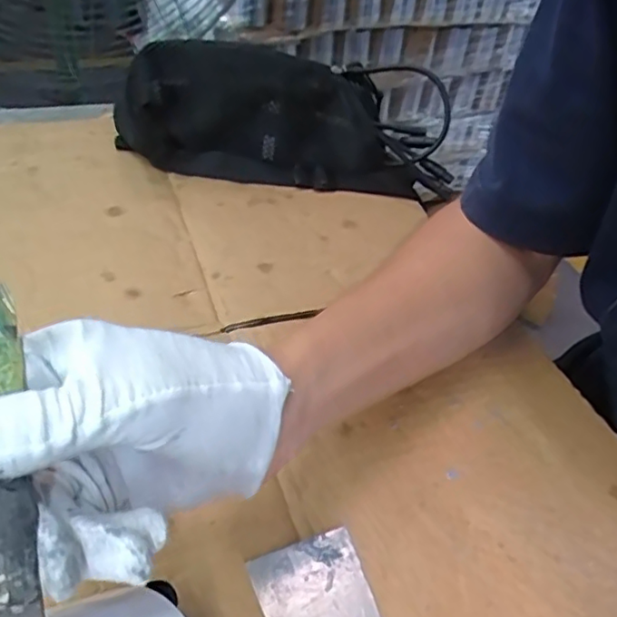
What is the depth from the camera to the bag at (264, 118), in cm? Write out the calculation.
Opposite edges: (116, 143), (407, 172)
True size across the view ≈ 25.2 cm
Size in pixels = √((407 − 116)² + (172 − 143)²) = 292 px
Focal length ≈ 590 px
Distance from the camera = focal length × true size ÷ size in pixels = 590 × 25.2 ÷ 292 = 50.9 cm
